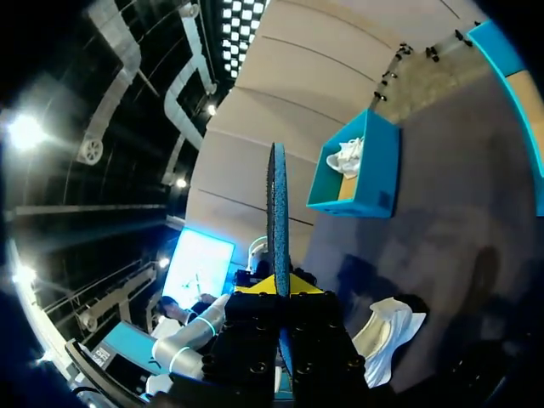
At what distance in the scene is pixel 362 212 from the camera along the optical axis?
0.49 meters

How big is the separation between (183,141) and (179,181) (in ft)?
4.47

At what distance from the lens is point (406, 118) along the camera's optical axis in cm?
42.5

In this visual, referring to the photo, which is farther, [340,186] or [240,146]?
[240,146]

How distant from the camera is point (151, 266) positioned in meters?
4.64

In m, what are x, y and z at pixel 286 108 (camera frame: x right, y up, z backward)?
(0.021, 1.239, -1.959)

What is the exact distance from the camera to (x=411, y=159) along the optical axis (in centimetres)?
39.3

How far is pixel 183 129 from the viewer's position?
4.51 meters

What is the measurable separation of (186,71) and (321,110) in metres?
4.09

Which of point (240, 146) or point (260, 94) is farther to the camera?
point (260, 94)

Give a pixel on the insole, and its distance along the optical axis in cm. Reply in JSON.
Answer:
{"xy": [277, 204], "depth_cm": 9.2}

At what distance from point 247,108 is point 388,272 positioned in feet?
6.84

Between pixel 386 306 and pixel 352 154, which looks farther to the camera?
pixel 352 154

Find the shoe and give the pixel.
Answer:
(387, 336)

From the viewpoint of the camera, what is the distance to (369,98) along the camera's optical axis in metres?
1.90

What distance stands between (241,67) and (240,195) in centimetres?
166.0

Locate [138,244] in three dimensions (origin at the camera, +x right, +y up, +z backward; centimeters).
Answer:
(-440.0, -106.5, -398.3)

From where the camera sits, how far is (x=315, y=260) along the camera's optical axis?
0.84m

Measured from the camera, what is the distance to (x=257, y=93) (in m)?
1.91
